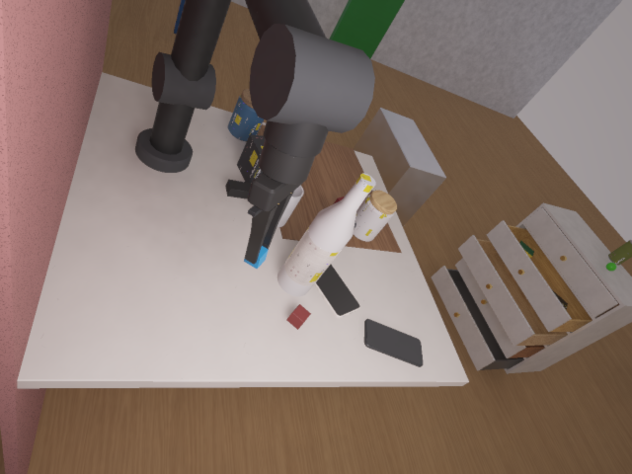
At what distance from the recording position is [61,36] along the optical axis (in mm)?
401

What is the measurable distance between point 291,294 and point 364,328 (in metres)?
0.17

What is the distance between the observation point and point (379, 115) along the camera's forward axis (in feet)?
7.97

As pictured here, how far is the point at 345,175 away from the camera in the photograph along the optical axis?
4.114 ft

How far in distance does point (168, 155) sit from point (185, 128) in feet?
0.24

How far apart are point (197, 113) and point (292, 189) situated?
713 millimetres

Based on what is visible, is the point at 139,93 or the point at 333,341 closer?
the point at 333,341

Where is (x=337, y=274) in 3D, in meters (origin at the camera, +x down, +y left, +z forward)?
(0.085, -0.049, 0.942)

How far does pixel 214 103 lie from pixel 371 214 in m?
1.86

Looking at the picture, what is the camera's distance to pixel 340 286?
91.9 cm

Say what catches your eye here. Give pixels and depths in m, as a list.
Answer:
- phone (336, 293): 0.900 m
- jar (244, 118): 1.074 m
- cube (298, 316): 0.783 m

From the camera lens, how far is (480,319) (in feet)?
7.57

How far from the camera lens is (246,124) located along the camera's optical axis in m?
1.08

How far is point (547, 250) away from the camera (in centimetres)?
201.0

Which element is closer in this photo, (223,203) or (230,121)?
(223,203)

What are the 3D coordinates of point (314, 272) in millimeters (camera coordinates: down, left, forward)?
(68, 3, 797)

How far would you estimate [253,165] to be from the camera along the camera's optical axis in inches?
38.49
